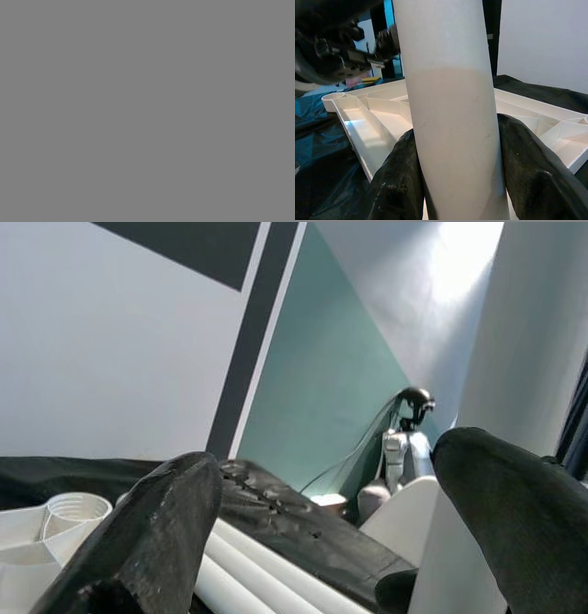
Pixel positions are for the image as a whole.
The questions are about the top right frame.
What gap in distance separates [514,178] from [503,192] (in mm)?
13

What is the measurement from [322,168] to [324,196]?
53 mm

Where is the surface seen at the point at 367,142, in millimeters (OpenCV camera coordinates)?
(-122, 58, 307)

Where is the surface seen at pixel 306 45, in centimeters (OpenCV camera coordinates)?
(-9.3, -4.2, 12.7)

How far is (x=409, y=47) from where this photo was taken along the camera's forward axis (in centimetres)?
6.9

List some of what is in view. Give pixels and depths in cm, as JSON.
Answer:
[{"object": "tube", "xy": [447, 105], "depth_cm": 6.5}]

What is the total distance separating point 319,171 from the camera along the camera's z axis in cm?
26.7

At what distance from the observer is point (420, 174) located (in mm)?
72

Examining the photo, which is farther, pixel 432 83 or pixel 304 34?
pixel 304 34

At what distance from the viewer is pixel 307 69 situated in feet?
0.45

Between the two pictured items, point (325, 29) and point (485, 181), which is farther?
point (325, 29)

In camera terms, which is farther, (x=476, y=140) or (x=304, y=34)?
(x=304, y=34)

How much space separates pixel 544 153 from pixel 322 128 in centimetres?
40.4

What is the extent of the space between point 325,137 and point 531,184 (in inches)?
14.56

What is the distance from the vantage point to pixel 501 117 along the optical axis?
0.08 metres

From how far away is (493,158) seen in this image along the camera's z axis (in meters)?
0.07

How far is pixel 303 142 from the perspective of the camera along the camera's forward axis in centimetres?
31.8

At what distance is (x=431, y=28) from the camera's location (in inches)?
2.52
